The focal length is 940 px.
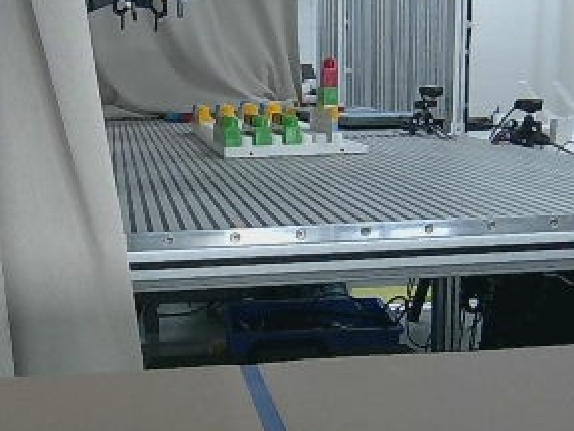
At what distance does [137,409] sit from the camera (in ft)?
1.497

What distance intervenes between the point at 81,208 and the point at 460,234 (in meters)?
0.449

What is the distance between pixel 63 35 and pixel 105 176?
0.494ft

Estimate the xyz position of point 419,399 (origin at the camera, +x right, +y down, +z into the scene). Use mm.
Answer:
(66, 92, 470)

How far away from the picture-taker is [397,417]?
0.445 metres

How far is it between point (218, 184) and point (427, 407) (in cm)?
103.6

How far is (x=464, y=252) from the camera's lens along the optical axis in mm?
1156

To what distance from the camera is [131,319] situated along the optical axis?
1.017 m

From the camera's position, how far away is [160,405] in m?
0.459

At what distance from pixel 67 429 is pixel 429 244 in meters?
0.750

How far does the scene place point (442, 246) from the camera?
113.8cm

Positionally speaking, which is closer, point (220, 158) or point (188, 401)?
point (188, 401)

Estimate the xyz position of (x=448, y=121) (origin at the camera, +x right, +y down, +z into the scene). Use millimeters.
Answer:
(387, -225, 2312)

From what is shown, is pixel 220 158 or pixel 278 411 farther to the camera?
pixel 220 158

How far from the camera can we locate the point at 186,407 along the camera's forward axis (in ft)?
1.506

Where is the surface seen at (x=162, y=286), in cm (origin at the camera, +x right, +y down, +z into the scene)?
(-14.4, 8.3, 107.3)

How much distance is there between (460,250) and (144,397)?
742 millimetres

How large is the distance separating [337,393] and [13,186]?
59.8 centimetres

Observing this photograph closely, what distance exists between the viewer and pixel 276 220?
1148 mm

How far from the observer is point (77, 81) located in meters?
0.970
